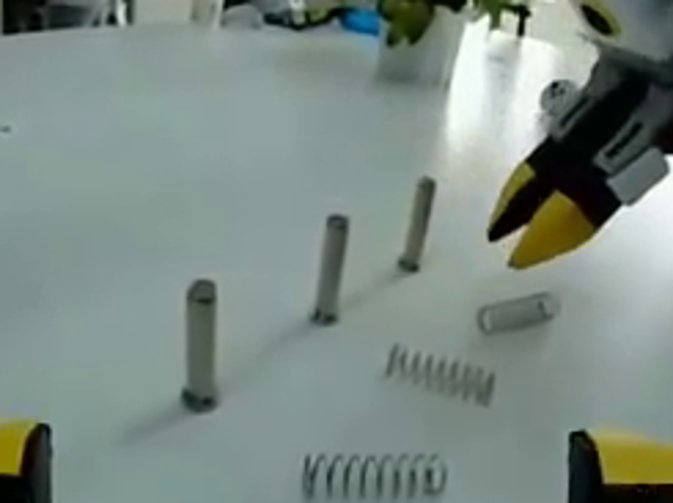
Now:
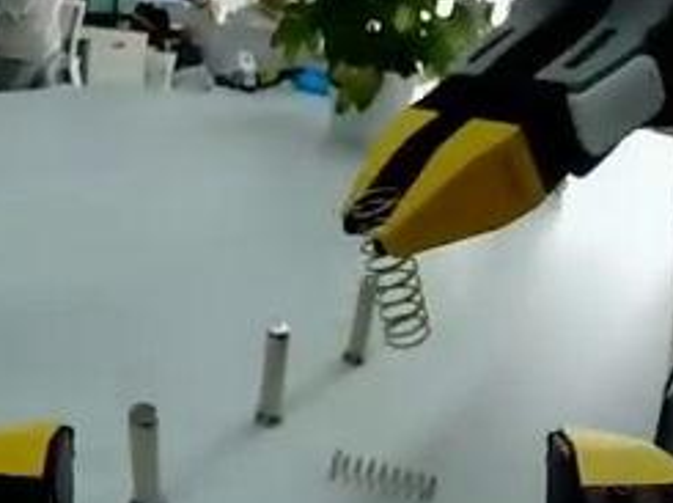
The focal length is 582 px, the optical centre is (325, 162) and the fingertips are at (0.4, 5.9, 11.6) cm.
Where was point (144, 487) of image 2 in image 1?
[198, 374]
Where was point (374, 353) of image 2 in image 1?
[430, 260]
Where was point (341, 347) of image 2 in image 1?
[397, 254]
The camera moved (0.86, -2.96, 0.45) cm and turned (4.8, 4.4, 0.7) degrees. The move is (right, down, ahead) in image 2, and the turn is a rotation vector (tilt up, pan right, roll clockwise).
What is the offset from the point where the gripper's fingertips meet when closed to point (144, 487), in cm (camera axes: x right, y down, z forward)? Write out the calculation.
Same point in image 1: (198, 374)
Lens distortion: too large to triangulate
Depth by eye ≈ 20.5 cm
Right of the camera ≈ -7.5 cm
Down from the camera ≈ 13.5 cm
From the fingertips = (right, down, depth) - fingertips = (-7.5, 13.5, 20.5) - (0.4, 5.9, 11.6) = (-7.9, 7.6, 8.9) cm
Is that point where the fingertips would close? no
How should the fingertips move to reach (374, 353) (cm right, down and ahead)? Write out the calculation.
Same point in image 1: (430, 260)
Lens distortion: too large to triangulate
Depth by eye ≈ 36.4 cm
Right of the camera ≈ 3.2 cm
Down from the camera ≈ 12.5 cm
From the fingertips = (right, down, depth) - fingertips = (3.2, 12.5, 36.4) - (0.4, 5.9, 11.6) = (2.8, 6.6, 24.8) cm
Is that point where the fingertips would close? no
